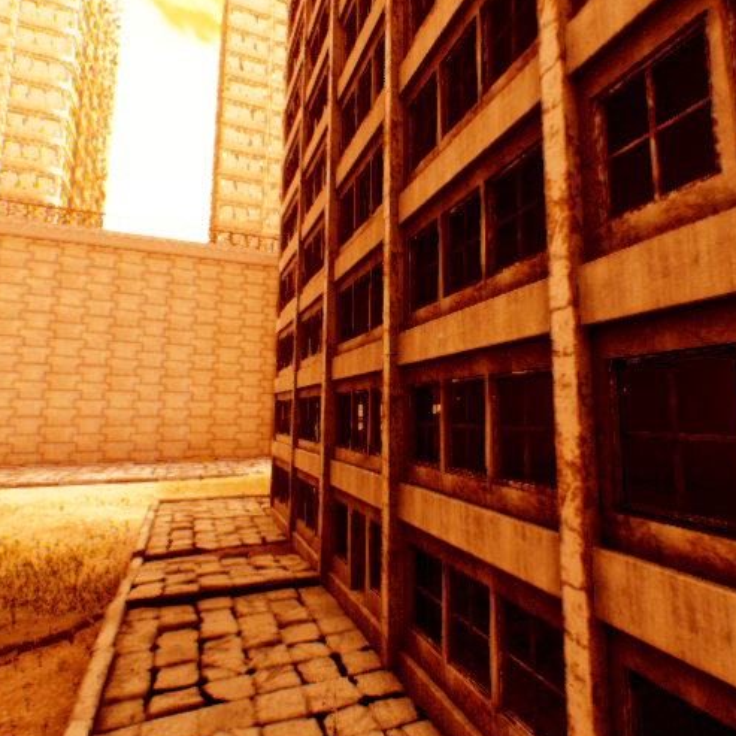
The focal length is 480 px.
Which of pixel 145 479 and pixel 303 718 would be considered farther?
pixel 145 479

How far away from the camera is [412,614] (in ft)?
30.3

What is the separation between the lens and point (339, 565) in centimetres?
1333

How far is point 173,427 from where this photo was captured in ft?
134

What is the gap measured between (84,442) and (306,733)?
37430 mm

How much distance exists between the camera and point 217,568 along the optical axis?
49.8ft

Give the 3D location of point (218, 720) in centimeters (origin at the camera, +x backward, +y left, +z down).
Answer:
(-788, 231, 550)

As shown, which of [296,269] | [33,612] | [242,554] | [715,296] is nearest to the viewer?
[715,296]

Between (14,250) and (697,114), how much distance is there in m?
45.1

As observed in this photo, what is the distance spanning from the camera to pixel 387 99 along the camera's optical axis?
10512mm

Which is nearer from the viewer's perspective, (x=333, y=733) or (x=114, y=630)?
(x=333, y=733)

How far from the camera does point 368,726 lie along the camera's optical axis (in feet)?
25.0

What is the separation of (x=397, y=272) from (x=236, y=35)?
6027 cm

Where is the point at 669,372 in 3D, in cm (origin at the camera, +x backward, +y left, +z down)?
(-434, -284, 3)

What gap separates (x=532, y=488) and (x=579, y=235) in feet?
10.4

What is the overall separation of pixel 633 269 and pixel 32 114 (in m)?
60.3

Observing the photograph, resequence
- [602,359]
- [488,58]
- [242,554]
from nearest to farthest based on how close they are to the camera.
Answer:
[602,359] → [488,58] → [242,554]

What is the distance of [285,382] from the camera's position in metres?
21.3

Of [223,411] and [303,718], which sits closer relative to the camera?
[303,718]

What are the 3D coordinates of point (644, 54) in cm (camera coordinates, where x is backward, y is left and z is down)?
(-457, -281, -319)

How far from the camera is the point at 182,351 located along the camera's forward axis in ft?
136

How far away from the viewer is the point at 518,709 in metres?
7.34

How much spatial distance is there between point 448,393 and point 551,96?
466 cm
